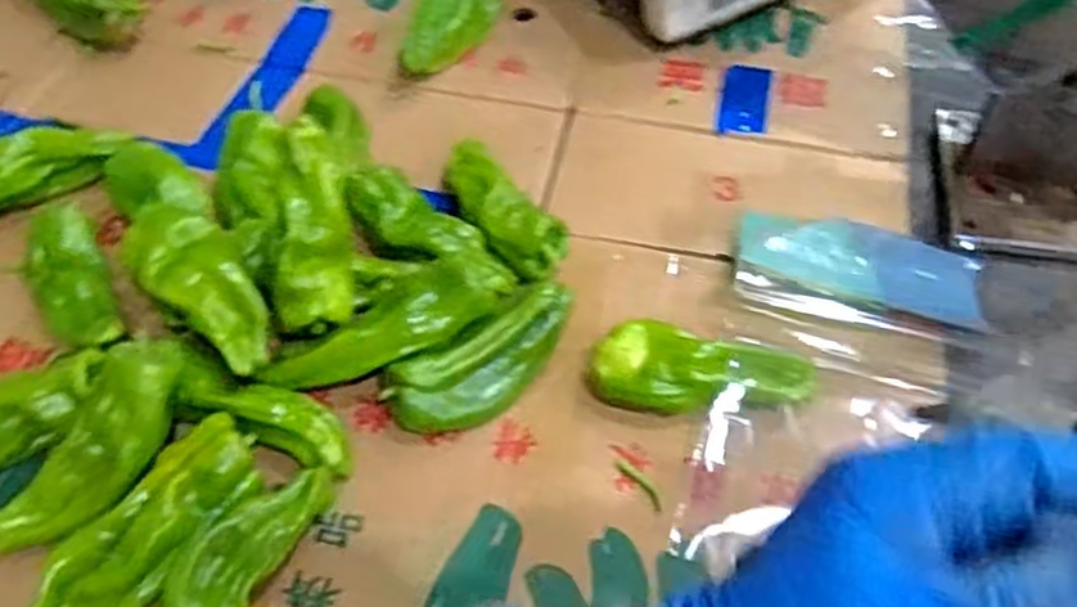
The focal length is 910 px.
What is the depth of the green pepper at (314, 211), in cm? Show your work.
Edge pixels: (310, 117), (310, 330)
Actual span ≈ 14.6 cm
Span in the image = 330 − 117 = 213 px
Distance = focal length × actual span ÷ span in the image = 910 × 14.6 ÷ 213 = 62.4 cm
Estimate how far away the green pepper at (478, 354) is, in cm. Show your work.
Edge pixels: (390, 413), (572, 307)
Actual span ≈ 14.7 cm
Span in the image = √((572 − 390)² + (413 − 307)²) = 211 px
Distance = focal length × actual span ÷ span in the image = 910 × 14.7 ÷ 211 = 63.4 cm
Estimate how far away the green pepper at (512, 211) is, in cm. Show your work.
Edge pixels: (448, 157), (559, 265)
Actual span ≈ 12.3 cm
Span in the image = √((559 − 448)² + (265 − 157)²) = 155 px
Distance = focal length × actual span ÷ span in the image = 910 × 12.3 ÷ 155 = 72.2 cm
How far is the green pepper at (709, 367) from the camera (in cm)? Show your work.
Edge pixels: (590, 353), (808, 396)
Actual span ≈ 15.3 cm
Span in the image = √((808 − 590)² + (396 − 353)²) = 222 px
Distance = focal length × actual span ÷ span in the image = 910 × 15.3 ÷ 222 = 62.7 cm
